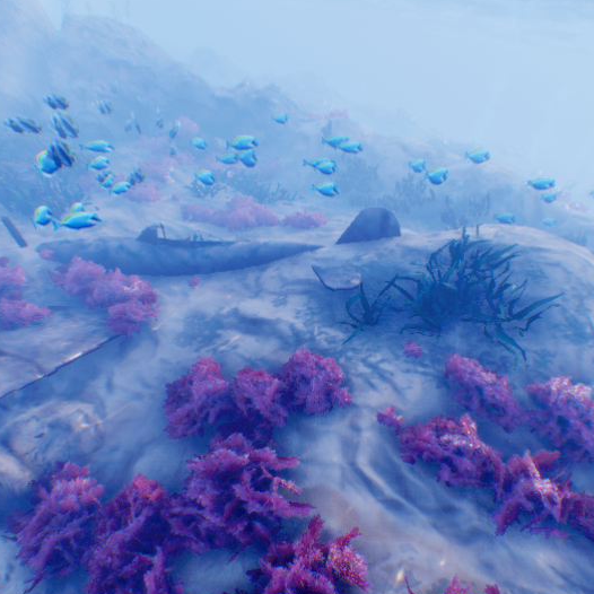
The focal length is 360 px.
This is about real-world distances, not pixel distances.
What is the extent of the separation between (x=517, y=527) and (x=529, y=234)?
7.04 meters

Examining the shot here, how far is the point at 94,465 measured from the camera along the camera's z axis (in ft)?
20.5

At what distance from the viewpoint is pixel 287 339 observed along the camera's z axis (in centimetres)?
745

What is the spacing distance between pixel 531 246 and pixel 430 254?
224 cm

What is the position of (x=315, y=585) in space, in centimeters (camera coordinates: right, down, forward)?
(20, 306, 366)

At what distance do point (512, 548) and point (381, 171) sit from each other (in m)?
17.5

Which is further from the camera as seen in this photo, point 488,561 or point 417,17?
point 417,17

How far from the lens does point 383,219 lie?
1006cm

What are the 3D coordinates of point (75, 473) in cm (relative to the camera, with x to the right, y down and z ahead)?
(-364, 292, 597)

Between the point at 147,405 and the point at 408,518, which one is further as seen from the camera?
the point at 147,405

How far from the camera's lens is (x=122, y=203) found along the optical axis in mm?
14877

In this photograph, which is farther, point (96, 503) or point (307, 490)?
point (96, 503)

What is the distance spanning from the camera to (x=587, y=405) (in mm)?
5562

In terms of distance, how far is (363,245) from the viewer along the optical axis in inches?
398

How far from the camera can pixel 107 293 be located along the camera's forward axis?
8.97 meters

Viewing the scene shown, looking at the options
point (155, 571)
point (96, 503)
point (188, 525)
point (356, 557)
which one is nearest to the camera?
point (356, 557)

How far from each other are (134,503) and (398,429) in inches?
156

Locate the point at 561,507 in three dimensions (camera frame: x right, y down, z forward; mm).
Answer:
(3582, 2848, 4560)

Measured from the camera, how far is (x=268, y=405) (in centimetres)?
574

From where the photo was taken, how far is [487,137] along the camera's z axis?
59.2 meters

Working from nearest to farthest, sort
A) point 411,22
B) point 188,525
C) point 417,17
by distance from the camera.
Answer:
1. point 188,525
2. point 417,17
3. point 411,22

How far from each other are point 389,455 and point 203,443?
304 centimetres

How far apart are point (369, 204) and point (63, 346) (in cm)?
1382
